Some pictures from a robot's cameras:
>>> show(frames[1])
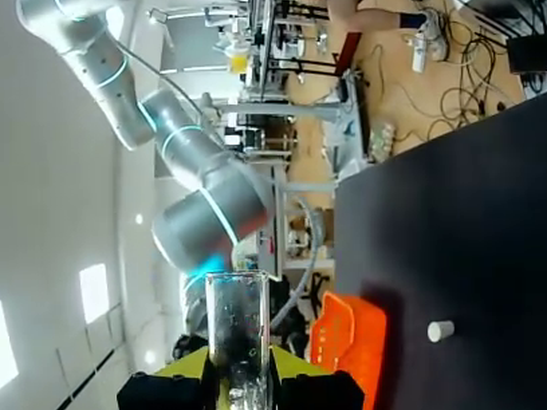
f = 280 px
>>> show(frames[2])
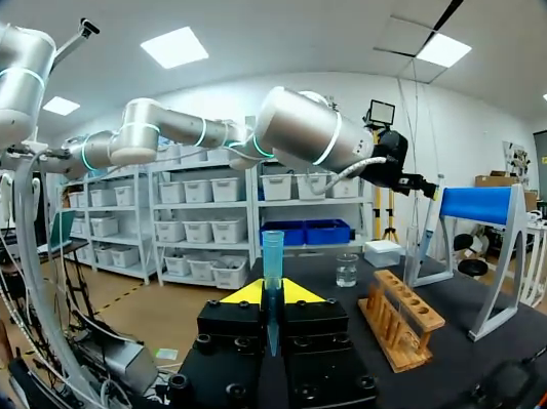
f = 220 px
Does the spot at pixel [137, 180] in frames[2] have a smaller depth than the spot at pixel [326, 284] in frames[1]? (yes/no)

Yes

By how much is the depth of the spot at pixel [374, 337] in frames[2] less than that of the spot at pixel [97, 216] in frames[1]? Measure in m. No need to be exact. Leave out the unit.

2.6

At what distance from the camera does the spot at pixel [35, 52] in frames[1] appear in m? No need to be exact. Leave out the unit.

1.5

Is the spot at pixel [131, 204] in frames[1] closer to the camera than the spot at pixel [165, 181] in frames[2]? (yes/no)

No

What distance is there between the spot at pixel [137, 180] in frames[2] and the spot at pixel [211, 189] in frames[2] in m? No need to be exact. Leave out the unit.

0.9

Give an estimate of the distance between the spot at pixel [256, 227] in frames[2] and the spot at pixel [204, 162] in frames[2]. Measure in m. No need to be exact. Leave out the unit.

0.8

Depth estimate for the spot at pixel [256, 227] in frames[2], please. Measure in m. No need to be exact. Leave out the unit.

2.1

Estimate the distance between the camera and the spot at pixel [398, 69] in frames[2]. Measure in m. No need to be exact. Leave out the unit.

2.1

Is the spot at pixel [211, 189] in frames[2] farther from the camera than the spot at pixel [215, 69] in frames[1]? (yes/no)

No

